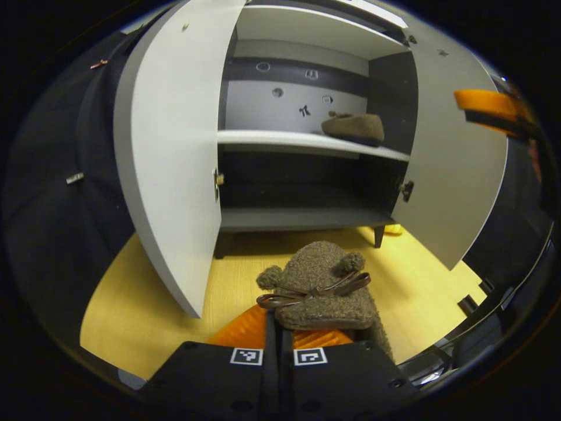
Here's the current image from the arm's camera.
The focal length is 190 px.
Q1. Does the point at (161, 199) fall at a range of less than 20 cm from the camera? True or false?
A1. True

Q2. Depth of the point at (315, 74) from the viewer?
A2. 44.9 cm

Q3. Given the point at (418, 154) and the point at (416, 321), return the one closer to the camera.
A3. The point at (416, 321)

